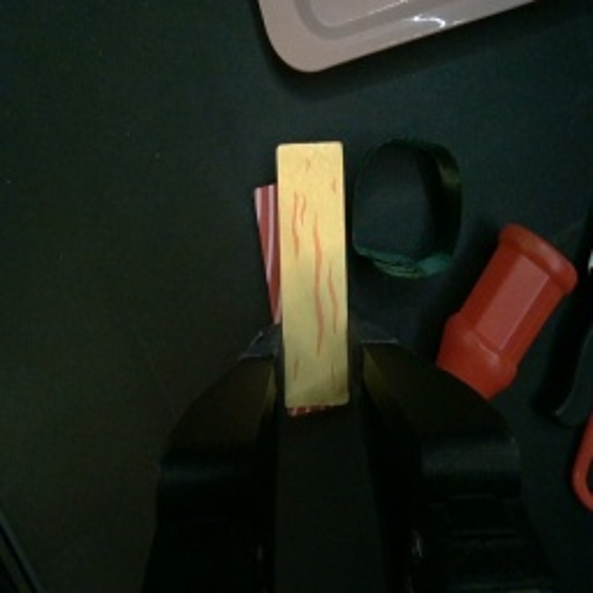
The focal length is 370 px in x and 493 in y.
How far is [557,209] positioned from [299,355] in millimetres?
118

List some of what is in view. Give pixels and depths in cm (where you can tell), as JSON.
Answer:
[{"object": "green ring", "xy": [406, 205]}, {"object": "egg", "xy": [309, 269], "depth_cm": 12.9}]

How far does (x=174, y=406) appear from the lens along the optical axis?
0.167 meters

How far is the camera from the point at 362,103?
0.490 ft

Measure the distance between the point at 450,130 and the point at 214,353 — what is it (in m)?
0.123

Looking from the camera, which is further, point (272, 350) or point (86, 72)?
point (86, 72)

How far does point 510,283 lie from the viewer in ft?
0.448

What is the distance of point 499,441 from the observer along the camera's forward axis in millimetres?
73

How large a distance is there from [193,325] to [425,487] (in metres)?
0.116

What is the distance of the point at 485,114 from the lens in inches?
5.82

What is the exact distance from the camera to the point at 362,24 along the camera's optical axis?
5.60 inches

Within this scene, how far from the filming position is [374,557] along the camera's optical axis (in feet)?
0.560

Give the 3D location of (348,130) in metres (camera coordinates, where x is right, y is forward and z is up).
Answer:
(0.021, 0.151, 0.051)

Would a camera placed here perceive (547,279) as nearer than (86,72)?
Yes

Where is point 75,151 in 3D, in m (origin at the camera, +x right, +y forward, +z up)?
(-0.097, 0.157, 0.047)

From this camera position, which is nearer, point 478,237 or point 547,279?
point 547,279

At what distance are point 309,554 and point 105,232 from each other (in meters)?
0.145

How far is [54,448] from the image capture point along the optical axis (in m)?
0.172
